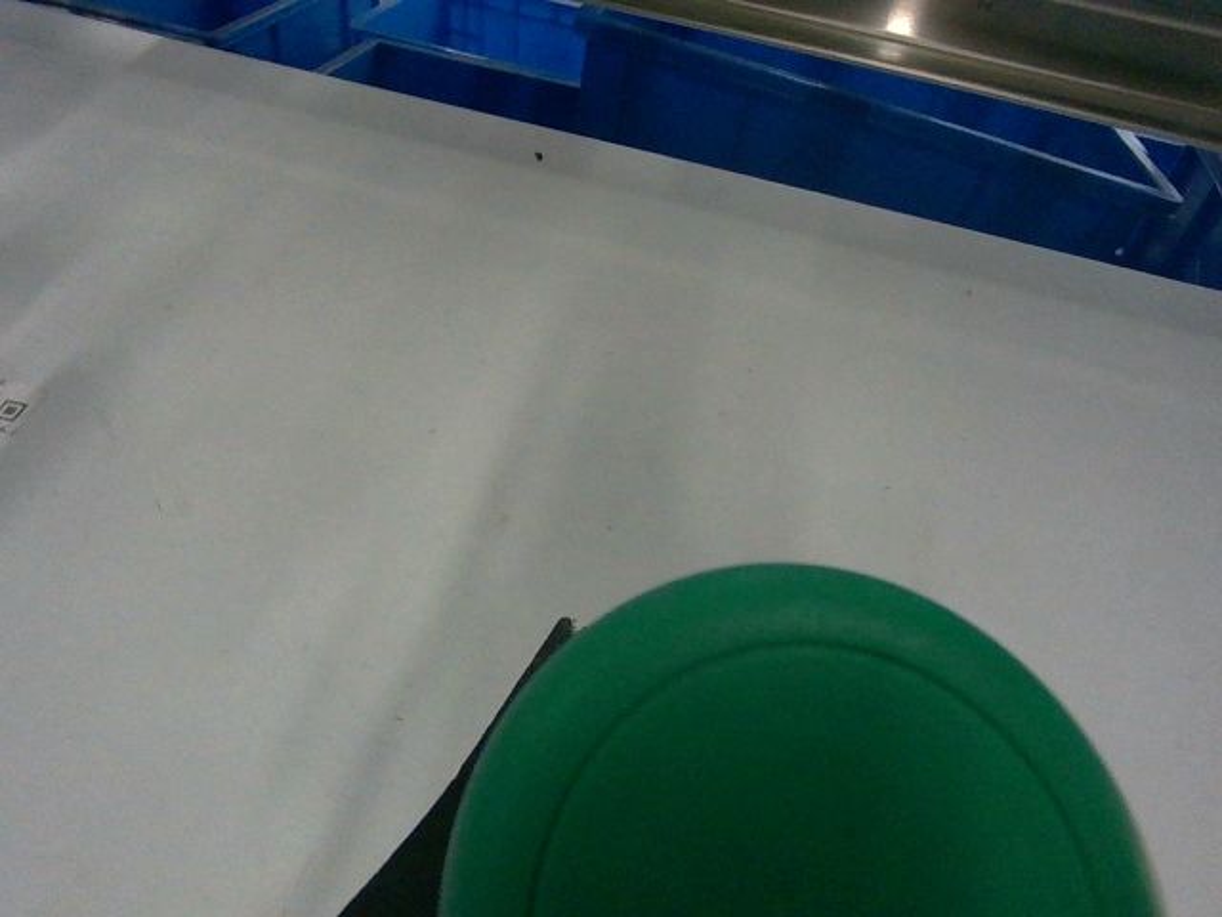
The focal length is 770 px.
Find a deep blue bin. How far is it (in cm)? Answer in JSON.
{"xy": [757, 125], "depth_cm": 59.6}
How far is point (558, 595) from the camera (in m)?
0.237
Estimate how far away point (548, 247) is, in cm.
32.9
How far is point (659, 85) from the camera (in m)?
0.593
